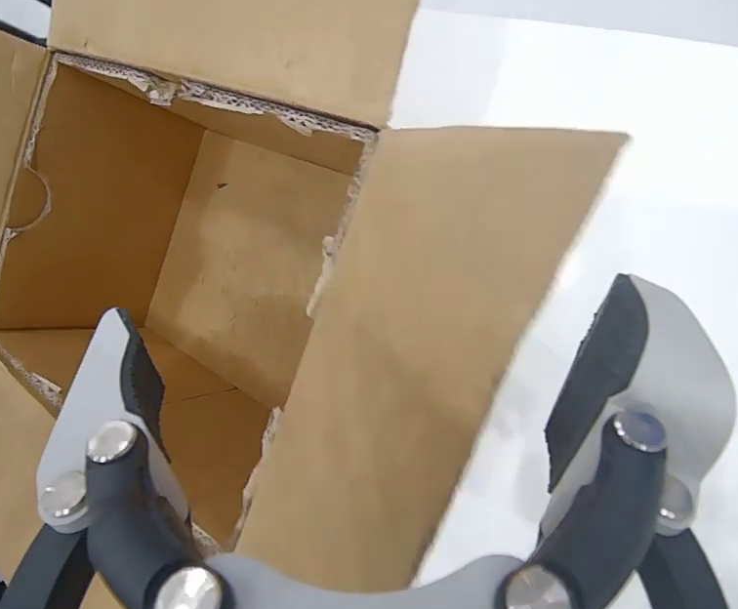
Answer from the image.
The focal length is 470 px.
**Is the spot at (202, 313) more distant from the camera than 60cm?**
no

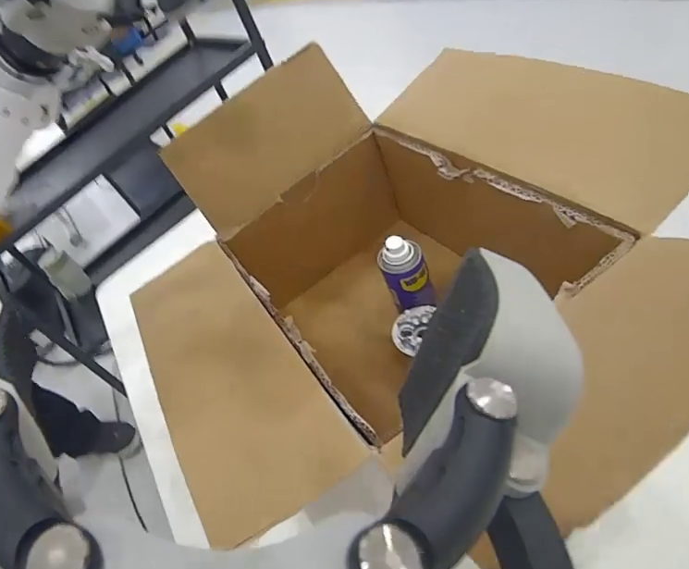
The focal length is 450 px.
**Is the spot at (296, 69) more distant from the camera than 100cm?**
no

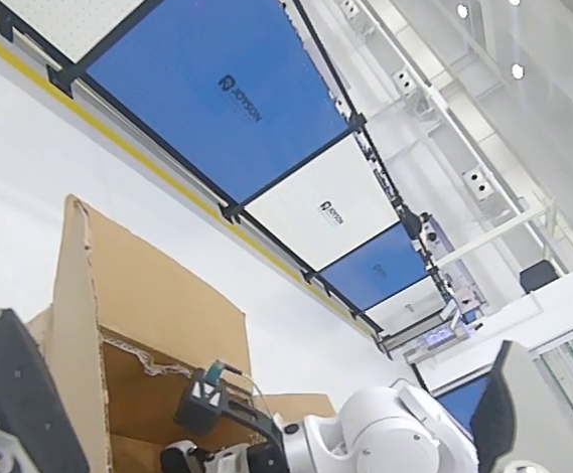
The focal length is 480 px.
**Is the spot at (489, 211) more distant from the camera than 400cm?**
yes

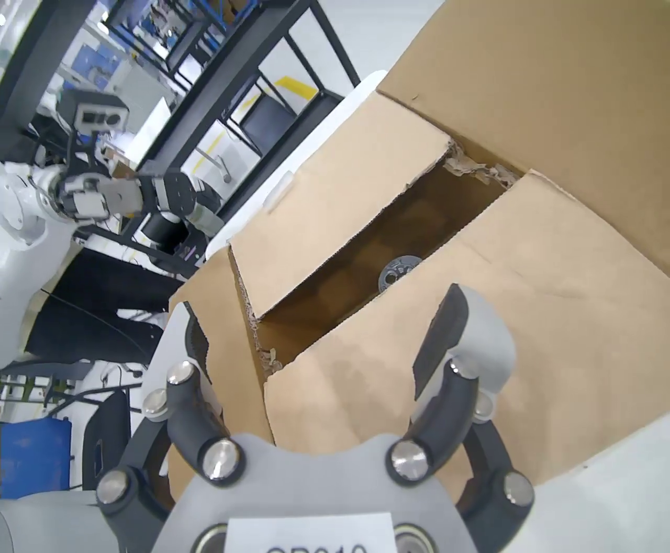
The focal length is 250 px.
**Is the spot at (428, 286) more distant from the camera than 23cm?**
no

